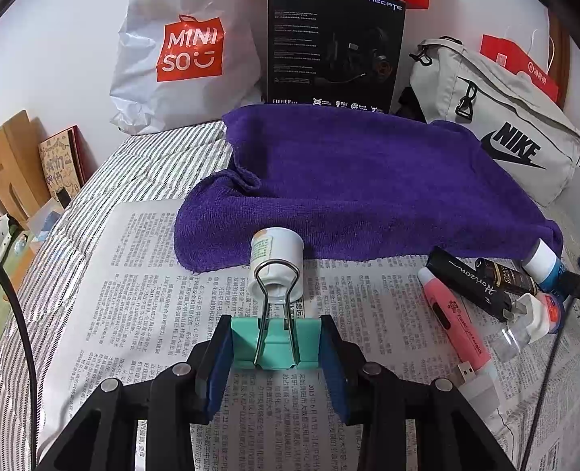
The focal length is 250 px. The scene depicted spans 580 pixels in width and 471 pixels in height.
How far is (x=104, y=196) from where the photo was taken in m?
0.206

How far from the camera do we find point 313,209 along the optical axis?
0.445 feet

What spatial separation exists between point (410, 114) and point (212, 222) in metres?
0.439

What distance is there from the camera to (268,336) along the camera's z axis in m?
0.103

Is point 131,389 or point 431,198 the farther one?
point 431,198

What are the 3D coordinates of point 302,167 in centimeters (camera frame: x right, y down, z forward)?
(1.2, -6.4, 22.4)

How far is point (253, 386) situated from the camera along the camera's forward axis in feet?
0.323

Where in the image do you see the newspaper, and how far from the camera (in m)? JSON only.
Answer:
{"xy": [151, 302], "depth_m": 0.125}

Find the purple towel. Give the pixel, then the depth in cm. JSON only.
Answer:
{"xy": [360, 181], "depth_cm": 21.5}

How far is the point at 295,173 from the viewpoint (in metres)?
0.215

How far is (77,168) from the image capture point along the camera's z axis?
17.48 inches

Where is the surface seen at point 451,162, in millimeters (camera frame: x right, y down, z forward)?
(223, -107, 279)

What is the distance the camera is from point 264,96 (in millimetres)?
363

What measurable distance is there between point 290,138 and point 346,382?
0.259 m

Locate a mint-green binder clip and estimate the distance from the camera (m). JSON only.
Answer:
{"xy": [276, 348], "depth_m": 0.102}

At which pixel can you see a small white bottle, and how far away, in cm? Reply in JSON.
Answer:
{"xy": [285, 245], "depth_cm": 12.7}

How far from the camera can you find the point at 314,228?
0.462 feet

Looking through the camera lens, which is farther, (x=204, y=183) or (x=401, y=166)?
(x=401, y=166)

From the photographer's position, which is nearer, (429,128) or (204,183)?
(204,183)

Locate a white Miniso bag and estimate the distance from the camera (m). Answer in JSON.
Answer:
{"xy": [183, 56], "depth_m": 0.227}

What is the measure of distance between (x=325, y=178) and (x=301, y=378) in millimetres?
164

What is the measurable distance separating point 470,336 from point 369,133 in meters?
0.262

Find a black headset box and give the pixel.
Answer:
[336,48]
